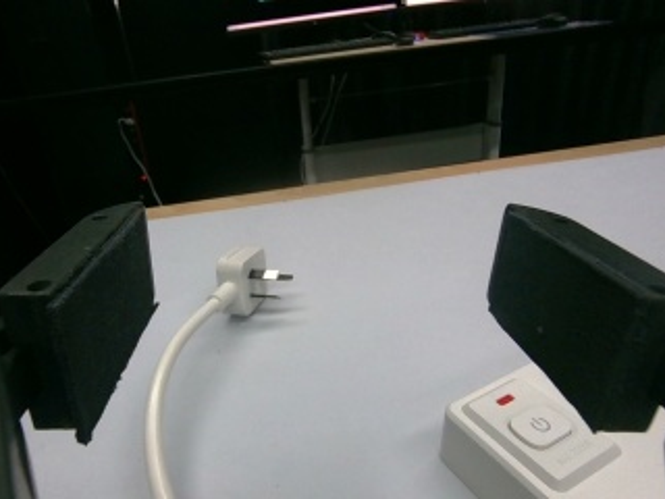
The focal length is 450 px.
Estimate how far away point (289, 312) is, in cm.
27.6
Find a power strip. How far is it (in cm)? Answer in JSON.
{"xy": [522, 452], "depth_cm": 13.8}
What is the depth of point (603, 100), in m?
2.225
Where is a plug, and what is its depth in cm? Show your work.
Pixel: (242, 267)
Edges: (220, 259), (263, 298)
Size in pixels = √((263 - 220)² + (298 - 259)²) = 58 px
Actual size ≈ 3.6 cm
Depth = focal length · actual size / size in pixels = 450 · 3.6 / 58 = 27.9 cm
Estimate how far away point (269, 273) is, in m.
0.272
